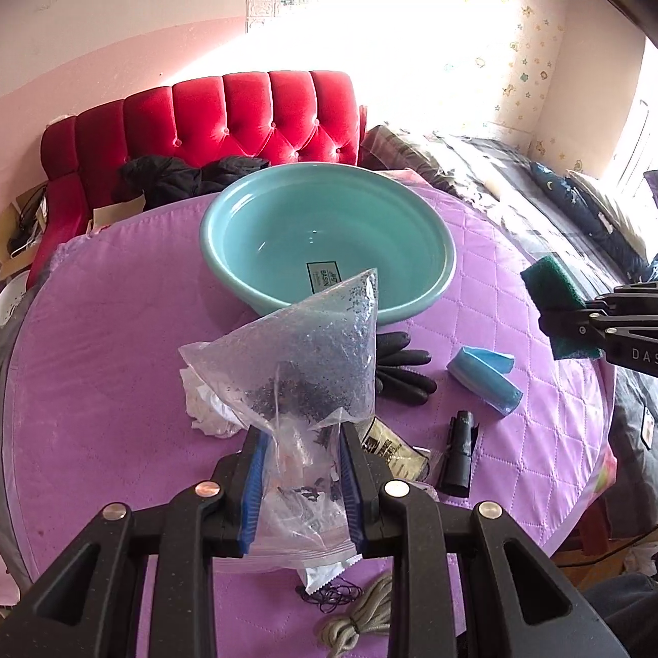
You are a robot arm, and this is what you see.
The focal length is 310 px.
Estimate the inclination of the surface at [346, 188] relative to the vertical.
23 deg
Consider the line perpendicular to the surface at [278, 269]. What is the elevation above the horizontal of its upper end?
80 deg
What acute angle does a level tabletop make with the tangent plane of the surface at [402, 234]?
79 deg
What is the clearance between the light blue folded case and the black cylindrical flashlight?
34 mm
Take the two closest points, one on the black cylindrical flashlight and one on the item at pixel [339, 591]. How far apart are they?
114 mm
